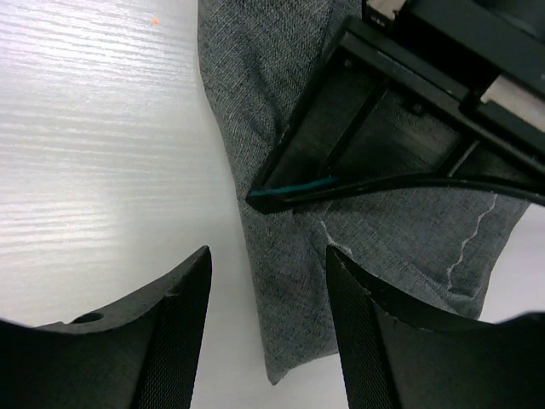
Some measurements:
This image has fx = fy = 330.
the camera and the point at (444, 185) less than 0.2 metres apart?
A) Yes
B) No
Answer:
A
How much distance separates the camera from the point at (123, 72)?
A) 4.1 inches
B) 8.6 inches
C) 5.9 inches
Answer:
C
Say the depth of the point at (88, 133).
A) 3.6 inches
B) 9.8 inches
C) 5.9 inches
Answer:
C
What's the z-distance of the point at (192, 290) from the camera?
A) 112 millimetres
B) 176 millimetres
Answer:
A
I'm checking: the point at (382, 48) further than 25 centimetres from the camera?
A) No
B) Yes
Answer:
A
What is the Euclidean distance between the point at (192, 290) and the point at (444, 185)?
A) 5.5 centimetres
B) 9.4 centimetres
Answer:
B
